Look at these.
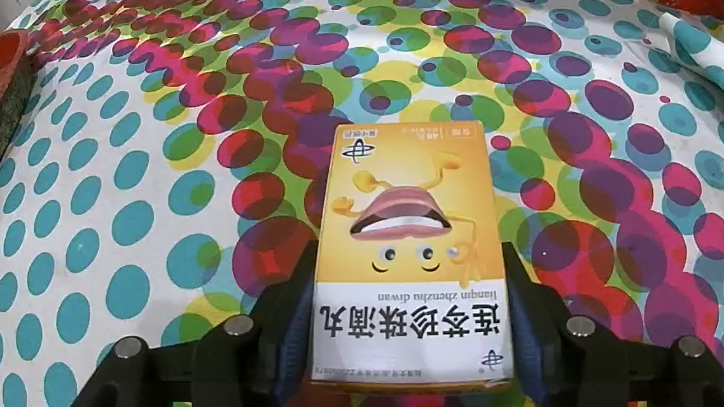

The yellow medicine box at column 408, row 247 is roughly 5 centimetres across.
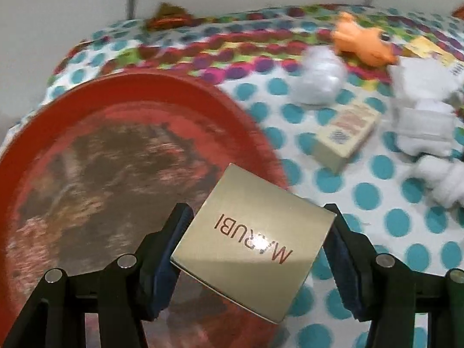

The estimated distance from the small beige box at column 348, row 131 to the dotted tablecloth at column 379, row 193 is 6 centimetres.
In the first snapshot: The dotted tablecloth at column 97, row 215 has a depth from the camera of 14 centimetres.
